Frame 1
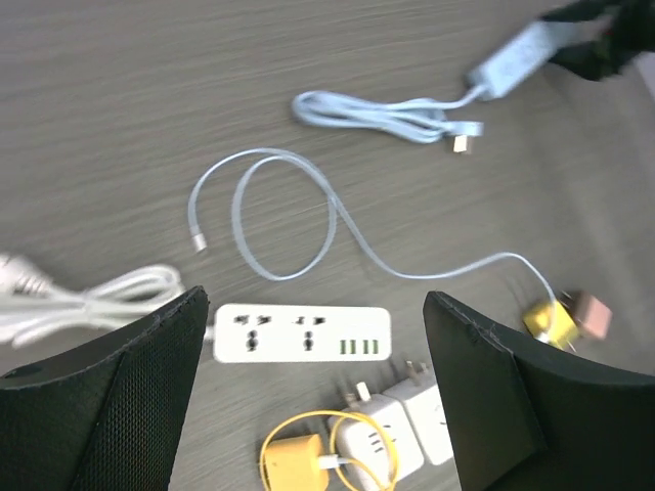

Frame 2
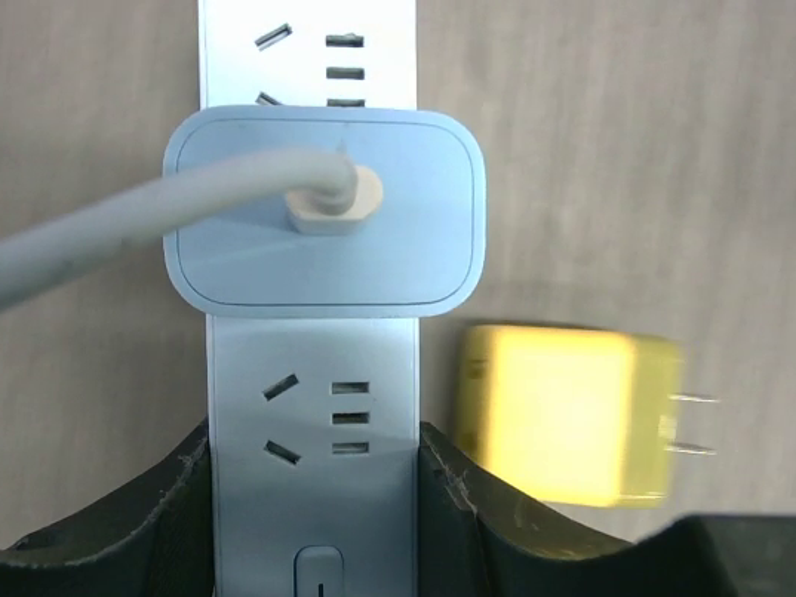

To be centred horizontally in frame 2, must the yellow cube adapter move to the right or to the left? left
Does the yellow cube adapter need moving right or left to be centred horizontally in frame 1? left
